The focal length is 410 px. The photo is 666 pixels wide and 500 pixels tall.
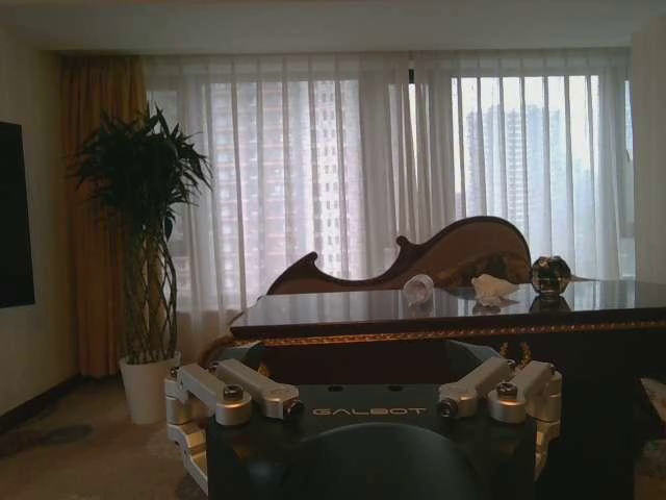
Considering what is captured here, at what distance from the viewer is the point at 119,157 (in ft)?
7.112

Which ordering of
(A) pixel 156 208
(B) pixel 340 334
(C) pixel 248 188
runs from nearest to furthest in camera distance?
1. (B) pixel 340 334
2. (A) pixel 156 208
3. (C) pixel 248 188

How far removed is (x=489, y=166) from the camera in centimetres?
316.7

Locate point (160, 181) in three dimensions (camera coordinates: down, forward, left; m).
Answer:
(-0.404, 2.256, 0.955)

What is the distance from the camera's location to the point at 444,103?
313.3 centimetres

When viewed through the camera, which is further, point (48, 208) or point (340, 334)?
point (48, 208)

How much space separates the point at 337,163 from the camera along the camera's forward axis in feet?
10.112

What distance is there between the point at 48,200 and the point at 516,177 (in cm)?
333.4

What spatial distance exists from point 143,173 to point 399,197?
1.776 meters

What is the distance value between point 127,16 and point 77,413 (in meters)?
2.304

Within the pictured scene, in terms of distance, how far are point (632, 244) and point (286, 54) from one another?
3.052 m

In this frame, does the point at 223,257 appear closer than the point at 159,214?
No

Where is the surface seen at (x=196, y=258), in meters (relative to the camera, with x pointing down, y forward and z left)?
(0.029, 3.073, 1.033)

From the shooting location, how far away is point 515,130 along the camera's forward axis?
3.158m

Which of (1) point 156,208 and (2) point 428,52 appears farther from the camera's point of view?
(2) point 428,52

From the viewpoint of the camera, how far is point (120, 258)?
2.867 m

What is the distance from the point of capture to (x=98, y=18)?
224.8cm

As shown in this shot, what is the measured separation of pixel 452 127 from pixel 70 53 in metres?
2.742

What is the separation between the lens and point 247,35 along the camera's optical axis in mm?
2559

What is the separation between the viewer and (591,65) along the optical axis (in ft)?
10.373

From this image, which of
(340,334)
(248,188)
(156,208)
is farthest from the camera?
(248,188)

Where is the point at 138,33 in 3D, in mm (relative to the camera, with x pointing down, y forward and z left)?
(-1339, 2466, 1182)

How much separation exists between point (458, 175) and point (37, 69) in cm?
294.7
